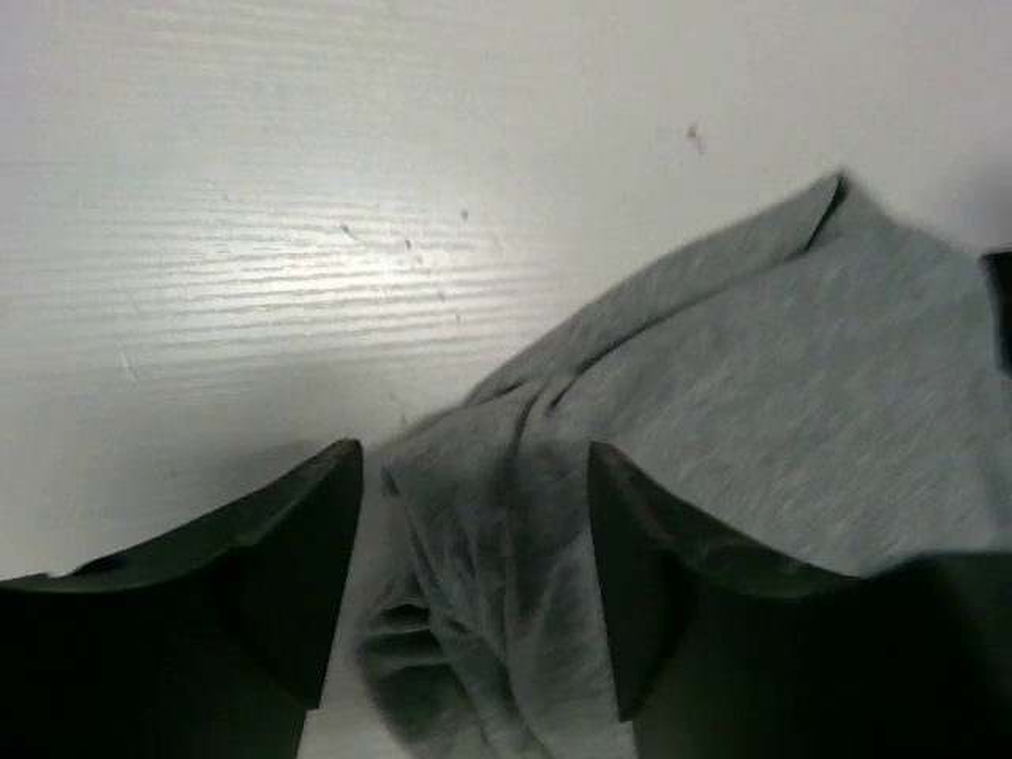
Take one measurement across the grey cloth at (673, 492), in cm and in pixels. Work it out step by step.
Actual size ≈ 23.9 cm
Edges: (359, 669), (992, 313)
Apparent size = √((992 - 359)² + (669 - 313)²) = 726 px
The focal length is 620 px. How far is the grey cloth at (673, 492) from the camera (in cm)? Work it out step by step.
Distance = focal length · actual size / apparent size = 620 · 23.9 / 726 = 20.4 cm
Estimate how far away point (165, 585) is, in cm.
6.4
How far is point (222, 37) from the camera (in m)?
0.173
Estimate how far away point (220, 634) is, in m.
0.075
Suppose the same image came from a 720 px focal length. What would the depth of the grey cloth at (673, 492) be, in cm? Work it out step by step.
Distance = focal length · actual size / apparent size = 720 · 23.9 / 726 = 23.7 cm
